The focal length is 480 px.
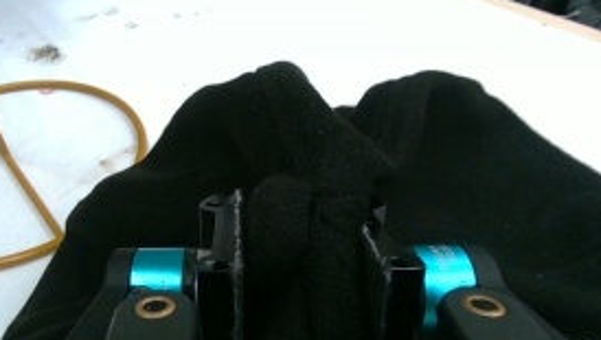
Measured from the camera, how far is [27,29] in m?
0.372

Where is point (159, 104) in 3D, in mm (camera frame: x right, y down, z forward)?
(-93, -43, 307)

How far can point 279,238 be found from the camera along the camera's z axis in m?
0.092

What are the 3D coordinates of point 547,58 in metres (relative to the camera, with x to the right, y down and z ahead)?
(0.182, -0.083, 0.388)

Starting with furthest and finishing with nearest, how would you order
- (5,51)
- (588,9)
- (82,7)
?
(588,9) > (82,7) > (5,51)

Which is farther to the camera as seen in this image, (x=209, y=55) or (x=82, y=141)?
(x=209, y=55)

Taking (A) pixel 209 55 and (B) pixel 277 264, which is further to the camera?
(A) pixel 209 55

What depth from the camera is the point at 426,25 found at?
41.9 centimetres

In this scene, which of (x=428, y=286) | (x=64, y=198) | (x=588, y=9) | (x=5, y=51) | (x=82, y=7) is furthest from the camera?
(x=588, y=9)

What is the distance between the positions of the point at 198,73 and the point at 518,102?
217mm

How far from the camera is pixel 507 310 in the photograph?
0.070 metres

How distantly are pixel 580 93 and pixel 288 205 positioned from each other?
0.324m

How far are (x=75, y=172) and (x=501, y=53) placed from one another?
320mm

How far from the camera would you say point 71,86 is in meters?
0.313

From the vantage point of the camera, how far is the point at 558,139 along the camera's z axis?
1.023 ft

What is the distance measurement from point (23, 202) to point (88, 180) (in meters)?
0.036

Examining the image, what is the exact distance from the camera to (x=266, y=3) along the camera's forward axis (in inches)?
17.09

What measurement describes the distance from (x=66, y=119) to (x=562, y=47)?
37.2 cm

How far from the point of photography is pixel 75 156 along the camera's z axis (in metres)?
0.263

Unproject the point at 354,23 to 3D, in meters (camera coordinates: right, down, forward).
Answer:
(0.042, -0.121, 0.414)

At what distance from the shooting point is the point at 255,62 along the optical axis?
35.5cm

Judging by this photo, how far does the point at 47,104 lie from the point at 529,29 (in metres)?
0.379

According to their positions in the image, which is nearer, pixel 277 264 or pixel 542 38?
pixel 277 264
